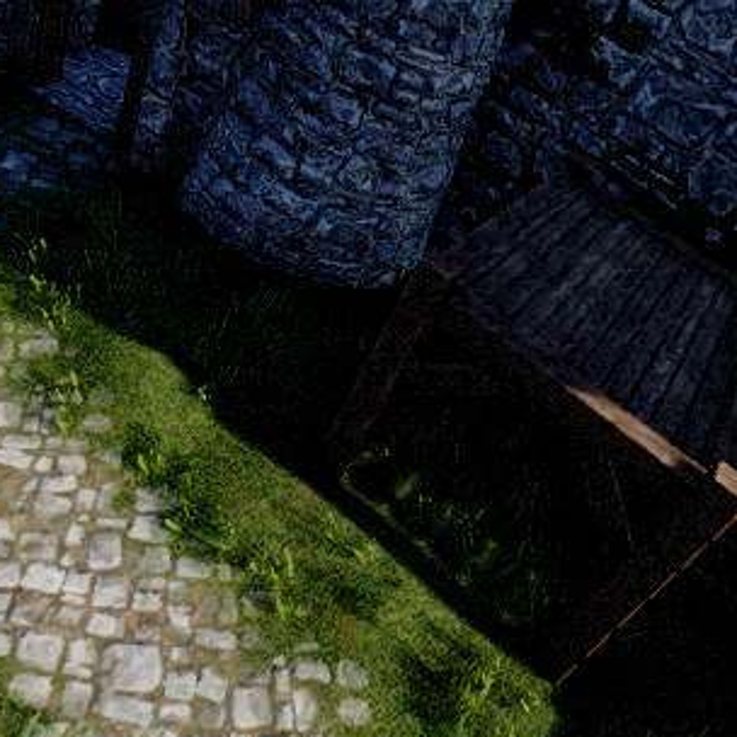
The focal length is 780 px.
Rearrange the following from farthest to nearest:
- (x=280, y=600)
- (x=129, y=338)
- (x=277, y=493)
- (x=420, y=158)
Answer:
(x=420, y=158)
(x=129, y=338)
(x=277, y=493)
(x=280, y=600)

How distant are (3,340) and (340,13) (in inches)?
219

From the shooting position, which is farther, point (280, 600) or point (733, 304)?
point (733, 304)

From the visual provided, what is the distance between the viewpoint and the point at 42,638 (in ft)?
23.4

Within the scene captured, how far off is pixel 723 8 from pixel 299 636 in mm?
8853

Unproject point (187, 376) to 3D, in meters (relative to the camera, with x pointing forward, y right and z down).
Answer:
(9.35, -2.11, 0.03)

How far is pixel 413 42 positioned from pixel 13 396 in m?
6.10

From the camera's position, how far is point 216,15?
34.5 ft

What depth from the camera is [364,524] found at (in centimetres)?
880

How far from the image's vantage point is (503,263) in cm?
775

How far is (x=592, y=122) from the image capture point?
10.8 metres

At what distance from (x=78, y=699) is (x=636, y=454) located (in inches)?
195

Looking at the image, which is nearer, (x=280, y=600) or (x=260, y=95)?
(x=280, y=600)

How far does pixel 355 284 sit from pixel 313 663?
5325 millimetres

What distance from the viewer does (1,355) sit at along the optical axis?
358 inches

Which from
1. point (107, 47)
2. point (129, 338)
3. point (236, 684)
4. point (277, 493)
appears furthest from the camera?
point (107, 47)

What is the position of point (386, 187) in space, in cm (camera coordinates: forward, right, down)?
(1042, 25, -253)

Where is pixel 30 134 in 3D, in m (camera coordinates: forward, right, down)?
(11.92, -5.32, -3.72)

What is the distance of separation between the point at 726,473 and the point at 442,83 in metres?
5.73

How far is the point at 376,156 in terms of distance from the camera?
10.0 m

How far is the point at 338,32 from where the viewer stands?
914 cm

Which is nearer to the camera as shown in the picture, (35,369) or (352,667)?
(352,667)

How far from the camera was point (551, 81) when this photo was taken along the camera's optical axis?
10.8m
